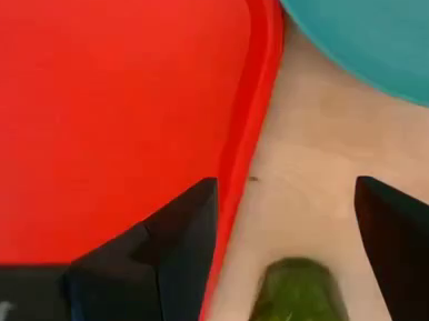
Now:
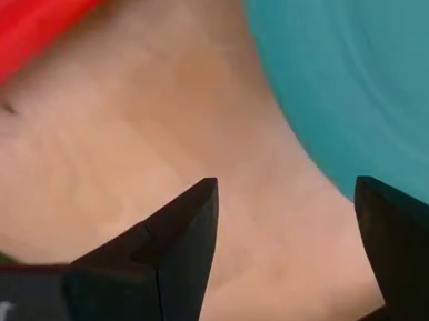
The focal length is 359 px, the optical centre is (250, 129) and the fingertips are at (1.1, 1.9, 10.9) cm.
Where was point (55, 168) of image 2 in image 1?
[290, 195]
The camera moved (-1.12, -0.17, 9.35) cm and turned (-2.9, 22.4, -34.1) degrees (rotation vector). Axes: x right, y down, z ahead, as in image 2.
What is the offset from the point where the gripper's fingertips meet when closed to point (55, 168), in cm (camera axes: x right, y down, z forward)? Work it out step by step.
Same point in image 1: (290, 195)
Lens distortion: small
With the camera's turn undone = (290, 195) rotated by (2.9, -22.4, 34.1) degrees = (114, 149)
Shift in x = 114 - 55 = 59 px
Pixels from centre = 114 - 250 = -136 px
Depth = (focal length * move right - pixels from centre * move ahead) / shift = (359 * (-1.12) - (-136) * 9.35) / 59 = (-402.08 - (-1271.6)) / 59 = 869.52 / 59 = 14.7 cm
Right of the camera = (x - centre x) * depth / focal length = (55 - 250) * 14.7 / 359 = -8.0 cm
Down from the camera = (y - centre y) * depth / focal length = (168 - 129) * 14.7 / 359 = 1.6 cm
From the fingertips = (right, down, depth) - fingertips = (-8.0, 1.6, 14.7) - (1.1, 1.9, 10.9) = (-9.1, -0.3, 3.8) cm
If I closed now, would that point be between the fingertips? no
